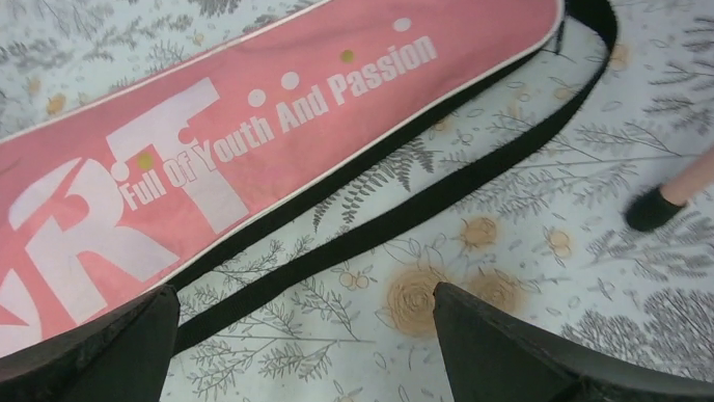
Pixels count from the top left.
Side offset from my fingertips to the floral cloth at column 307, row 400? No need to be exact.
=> 1 millimeter right, approximately.
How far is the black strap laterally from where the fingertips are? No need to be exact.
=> 73 millimeters left or so.
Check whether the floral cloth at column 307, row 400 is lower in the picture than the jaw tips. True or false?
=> True.
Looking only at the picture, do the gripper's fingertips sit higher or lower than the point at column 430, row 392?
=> In the picture, the gripper's fingertips appear higher than the point at column 430, row 392.
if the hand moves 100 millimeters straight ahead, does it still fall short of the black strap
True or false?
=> False.
